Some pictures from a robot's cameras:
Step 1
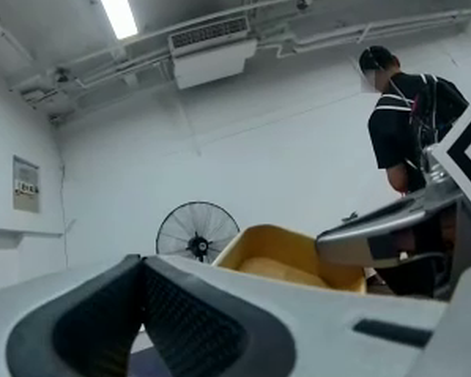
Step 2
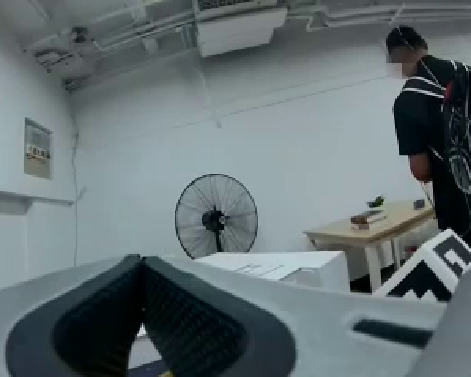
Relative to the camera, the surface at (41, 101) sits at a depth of 1.84 m.
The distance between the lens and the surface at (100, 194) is 2.53 m.
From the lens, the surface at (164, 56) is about 2.67 m away.
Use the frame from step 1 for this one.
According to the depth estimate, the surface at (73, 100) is 2.40 m from the camera.
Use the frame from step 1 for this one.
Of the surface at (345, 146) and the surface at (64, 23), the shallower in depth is the surface at (64, 23).
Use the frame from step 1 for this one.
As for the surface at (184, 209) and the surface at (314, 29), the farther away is the surface at (314, 29).
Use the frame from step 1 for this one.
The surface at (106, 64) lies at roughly 2.25 m from the camera.
